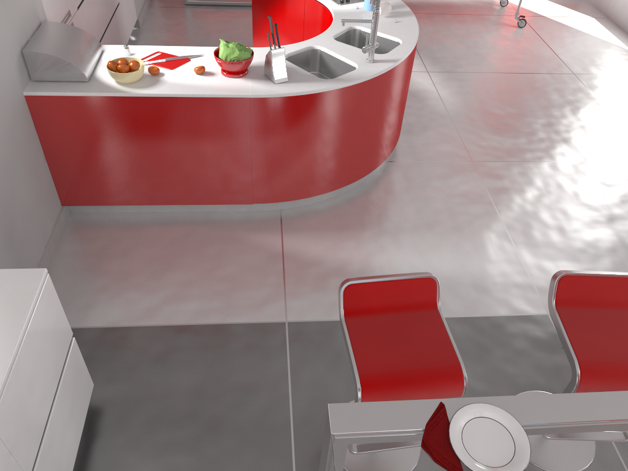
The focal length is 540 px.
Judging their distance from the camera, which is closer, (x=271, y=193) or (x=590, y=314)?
(x=590, y=314)

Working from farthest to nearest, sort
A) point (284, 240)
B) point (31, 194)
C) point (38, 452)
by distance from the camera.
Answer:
point (284, 240), point (31, 194), point (38, 452)

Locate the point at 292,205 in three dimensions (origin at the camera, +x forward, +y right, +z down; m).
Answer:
(3.68, -0.14, -0.20)

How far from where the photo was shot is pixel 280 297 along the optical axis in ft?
10.2

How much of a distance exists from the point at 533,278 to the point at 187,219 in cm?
221

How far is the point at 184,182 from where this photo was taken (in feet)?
11.1

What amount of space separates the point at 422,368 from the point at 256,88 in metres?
1.87

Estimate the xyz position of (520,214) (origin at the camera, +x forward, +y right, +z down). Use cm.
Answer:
(377, 143, -15)

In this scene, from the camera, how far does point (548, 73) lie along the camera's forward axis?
17.8ft

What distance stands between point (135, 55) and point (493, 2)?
5201 mm

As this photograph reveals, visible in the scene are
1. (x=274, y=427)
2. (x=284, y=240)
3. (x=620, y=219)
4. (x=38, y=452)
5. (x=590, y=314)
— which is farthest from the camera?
(x=620, y=219)

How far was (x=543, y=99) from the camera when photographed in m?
5.02

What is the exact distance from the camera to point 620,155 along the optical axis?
4.39 m

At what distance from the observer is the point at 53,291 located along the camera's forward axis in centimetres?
206

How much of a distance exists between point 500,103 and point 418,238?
209cm

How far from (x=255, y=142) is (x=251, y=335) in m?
1.14

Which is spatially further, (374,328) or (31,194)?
(31,194)

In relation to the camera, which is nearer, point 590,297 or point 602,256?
point 590,297

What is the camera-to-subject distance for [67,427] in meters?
2.18

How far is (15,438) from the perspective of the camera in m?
1.72

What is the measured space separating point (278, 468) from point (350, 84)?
2.10 m

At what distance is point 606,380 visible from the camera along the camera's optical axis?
1.97m

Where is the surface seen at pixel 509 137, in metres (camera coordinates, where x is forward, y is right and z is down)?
(4.49, 1.61, -0.81)
